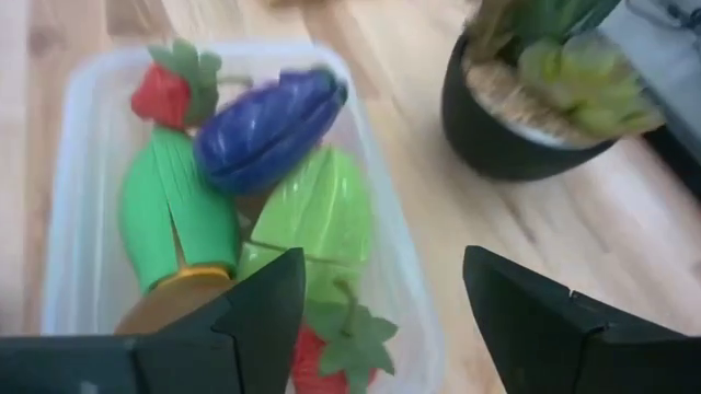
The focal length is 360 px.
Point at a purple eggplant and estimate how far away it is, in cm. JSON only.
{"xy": [268, 125], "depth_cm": 13.2}
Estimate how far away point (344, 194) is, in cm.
14.4
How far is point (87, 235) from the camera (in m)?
0.172
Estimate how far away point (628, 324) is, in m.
0.060
